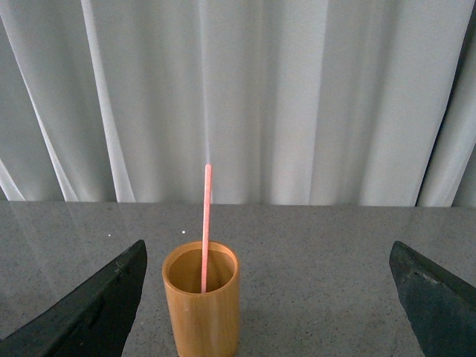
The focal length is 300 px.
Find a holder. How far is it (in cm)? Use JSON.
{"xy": [203, 302], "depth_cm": 28.4}
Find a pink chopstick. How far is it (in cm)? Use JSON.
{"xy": [206, 223], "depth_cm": 33.8}
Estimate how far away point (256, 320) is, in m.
0.398
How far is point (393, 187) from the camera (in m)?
0.612
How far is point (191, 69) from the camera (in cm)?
53.7
